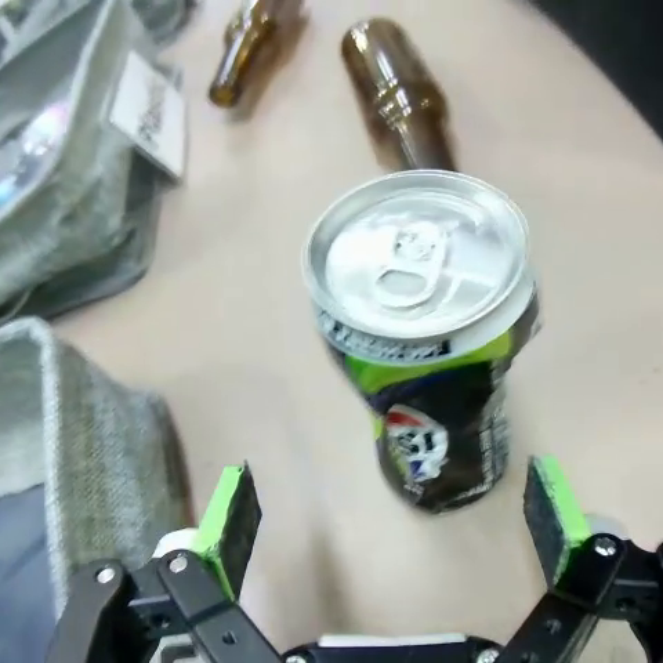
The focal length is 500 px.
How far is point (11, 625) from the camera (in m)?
0.20
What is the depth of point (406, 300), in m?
0.11
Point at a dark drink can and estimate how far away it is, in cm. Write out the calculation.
Location: (420, 276)
Edge pixels: (339, 364), (538, 309)
Span in the image = √((538 − 339)² + (364 − 309)²) = 206 px
Real span ≈ 5.0 cm
Depth = focal length × real span ÷ span in the image = 500 × 5.0 ÷ 206 = 12.1 cm
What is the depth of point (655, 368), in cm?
22.6
